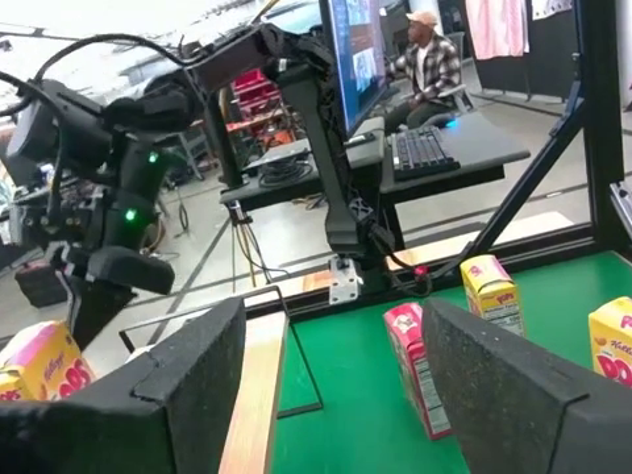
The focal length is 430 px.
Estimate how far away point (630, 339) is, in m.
0.334
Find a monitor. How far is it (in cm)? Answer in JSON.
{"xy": [349, 25], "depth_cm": 102.9}
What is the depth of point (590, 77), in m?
0.555
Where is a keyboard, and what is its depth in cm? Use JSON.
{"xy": [421, 158], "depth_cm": 110.1}
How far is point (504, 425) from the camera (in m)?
0.071
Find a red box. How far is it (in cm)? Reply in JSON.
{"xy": [402, 316], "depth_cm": 44.5}
